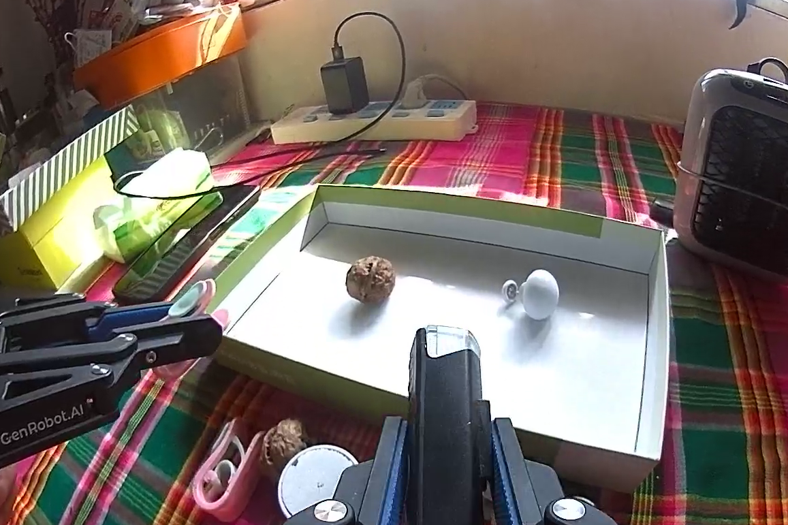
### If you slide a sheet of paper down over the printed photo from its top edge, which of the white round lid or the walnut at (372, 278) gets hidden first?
the walnut

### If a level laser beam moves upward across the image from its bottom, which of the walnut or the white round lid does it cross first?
the white round lid

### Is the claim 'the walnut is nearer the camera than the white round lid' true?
no

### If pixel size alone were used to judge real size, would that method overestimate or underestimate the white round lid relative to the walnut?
overestimate

